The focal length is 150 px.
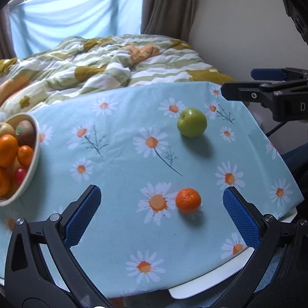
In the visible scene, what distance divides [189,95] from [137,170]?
0.224 metres

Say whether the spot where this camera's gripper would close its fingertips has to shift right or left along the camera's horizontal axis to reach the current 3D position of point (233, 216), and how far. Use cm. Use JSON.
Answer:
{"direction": "right", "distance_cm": 5.0}

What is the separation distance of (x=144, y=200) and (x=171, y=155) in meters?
0.088

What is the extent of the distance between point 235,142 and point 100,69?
0.655 meters

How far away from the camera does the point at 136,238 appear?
0.181 meters

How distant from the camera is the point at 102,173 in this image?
0.721 ft

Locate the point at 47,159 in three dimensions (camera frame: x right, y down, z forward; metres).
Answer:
(-0.196, 0.014, 0.216)

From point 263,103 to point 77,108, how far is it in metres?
0.321

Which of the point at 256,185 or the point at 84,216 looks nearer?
the point at 84,216

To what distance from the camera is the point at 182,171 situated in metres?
0.236

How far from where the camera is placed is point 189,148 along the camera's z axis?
0.257 m

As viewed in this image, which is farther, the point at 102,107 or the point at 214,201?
the point at 102,107

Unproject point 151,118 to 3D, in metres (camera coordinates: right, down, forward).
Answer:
(-0.006, -0.070, 0.279)

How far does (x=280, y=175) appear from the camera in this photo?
0.667 ft

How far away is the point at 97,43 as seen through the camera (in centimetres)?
76.8

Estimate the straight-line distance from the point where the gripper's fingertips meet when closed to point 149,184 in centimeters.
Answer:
9.2

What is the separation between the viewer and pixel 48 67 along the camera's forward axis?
0.579m

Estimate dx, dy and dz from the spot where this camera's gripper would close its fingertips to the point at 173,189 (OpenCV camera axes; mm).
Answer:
(22, 29, 88)

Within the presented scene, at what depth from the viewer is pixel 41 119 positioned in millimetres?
253

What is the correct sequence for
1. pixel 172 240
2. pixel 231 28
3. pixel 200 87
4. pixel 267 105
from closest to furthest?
1. pixel 267 105
2. pixel 172 240
3. pixel 200 87
4. pixel 231 28

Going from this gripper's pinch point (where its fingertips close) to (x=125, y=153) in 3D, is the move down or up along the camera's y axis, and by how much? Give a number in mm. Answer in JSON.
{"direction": "up", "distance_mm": 27}

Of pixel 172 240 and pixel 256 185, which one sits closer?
pixel 172 240

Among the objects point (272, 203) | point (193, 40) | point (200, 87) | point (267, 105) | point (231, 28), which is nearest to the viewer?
point (267, 105)

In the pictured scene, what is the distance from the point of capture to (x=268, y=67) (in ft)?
1.564

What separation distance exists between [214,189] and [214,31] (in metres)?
1.102

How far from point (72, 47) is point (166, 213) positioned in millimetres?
1139

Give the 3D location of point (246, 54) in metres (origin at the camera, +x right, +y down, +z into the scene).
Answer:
(0.530, -0.571, 0.565)
